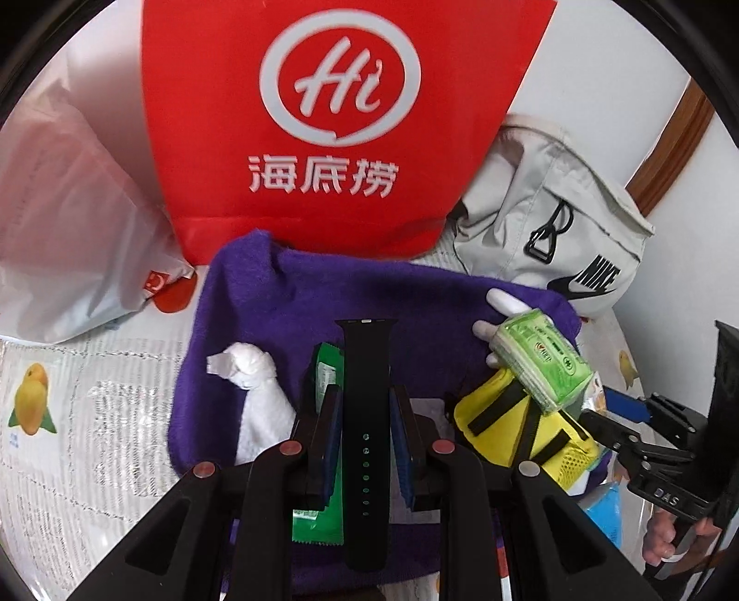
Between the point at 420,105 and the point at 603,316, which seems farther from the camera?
the point at 603,316

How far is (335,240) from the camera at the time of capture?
0.704 feet

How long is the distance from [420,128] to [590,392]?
21.9cm

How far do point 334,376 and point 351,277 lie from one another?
73 mm

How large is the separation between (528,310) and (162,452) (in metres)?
0.292

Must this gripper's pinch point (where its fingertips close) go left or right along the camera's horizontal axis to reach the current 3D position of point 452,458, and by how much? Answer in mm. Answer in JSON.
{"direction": "right", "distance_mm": 26}

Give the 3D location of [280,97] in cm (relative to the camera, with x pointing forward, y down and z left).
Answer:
(10.9, -11.7, 4.4)

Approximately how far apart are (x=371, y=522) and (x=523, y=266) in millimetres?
244

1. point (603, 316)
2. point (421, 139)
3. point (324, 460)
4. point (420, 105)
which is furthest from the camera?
point (603, 316)

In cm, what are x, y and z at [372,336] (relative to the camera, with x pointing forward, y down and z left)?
(13.6, 0.7, -0.4)

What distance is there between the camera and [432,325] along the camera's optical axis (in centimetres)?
23.1

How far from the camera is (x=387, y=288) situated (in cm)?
21.9

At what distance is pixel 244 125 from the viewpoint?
11.9cm

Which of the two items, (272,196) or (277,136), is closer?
(277,136)

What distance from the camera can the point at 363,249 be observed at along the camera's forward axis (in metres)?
0.229

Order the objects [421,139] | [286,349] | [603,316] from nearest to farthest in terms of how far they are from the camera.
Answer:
[421,139]
[286,349]
[603,316]

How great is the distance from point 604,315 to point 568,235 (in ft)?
0.886

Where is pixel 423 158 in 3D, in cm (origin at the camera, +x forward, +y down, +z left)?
(16.2, -10.7, -3.9)

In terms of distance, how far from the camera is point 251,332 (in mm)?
187

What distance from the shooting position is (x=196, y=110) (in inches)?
3.97

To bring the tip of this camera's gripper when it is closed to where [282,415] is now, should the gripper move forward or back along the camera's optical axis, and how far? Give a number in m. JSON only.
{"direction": "forward", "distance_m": 0.026}

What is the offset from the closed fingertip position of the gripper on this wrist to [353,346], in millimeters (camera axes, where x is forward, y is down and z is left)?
(4, -23, 5)

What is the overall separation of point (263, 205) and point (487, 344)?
0.212 m

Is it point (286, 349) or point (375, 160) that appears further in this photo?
point (286, 349)

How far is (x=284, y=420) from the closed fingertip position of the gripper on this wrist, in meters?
0.059

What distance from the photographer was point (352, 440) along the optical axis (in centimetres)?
11.3

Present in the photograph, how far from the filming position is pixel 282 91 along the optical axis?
107 millimetres
